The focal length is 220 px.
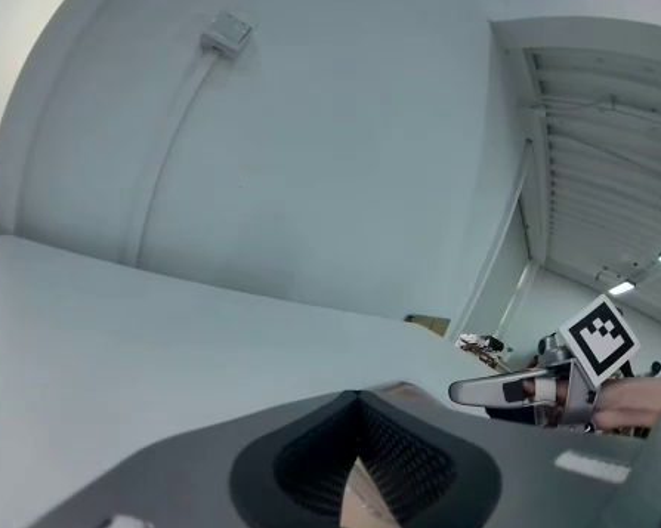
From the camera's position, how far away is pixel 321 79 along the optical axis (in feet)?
1.581

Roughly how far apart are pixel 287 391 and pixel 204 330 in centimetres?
15.5

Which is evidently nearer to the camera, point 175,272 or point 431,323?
point 175,272

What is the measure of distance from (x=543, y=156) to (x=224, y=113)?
2.532 meters

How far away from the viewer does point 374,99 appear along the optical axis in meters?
0.576

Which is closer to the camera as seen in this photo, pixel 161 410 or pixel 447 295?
pixel 161 410

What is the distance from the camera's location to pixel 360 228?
0.708 m

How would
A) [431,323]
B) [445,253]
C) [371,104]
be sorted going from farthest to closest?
[431,323] → [445,253] → [371,104]

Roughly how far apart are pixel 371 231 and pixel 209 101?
577mm

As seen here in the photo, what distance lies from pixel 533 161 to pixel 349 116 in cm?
225.5

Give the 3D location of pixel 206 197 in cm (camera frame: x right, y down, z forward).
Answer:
(-26.8, -14.4, 44.8)

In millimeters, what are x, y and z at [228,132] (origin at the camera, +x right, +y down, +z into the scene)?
(-221, -282, 428)

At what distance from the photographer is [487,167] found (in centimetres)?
109.0

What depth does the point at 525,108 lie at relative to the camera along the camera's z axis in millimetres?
1110

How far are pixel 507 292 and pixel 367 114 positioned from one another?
423.4 centimetres

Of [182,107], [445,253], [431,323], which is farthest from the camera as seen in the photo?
[431,323]

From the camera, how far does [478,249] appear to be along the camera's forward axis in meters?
1.363

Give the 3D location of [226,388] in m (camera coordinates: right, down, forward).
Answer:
(-0.122, 0.141, 0.226)

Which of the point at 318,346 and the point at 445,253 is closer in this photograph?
the point at 318,346

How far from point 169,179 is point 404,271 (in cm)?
86.0

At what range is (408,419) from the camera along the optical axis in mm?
65

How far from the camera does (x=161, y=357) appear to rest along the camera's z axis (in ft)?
0.731

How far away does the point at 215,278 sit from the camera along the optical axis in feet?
1.667
